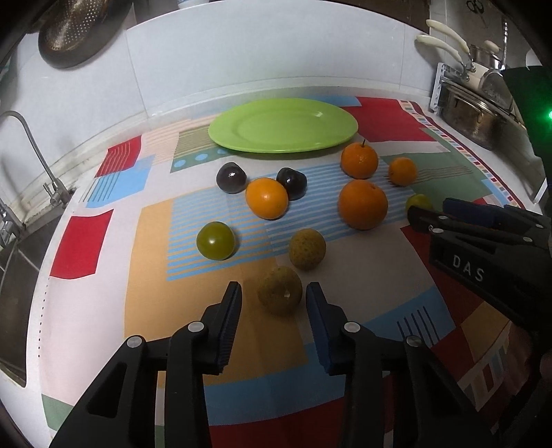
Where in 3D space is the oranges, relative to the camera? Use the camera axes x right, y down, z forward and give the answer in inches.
(2.5, -0.8, 5.6)
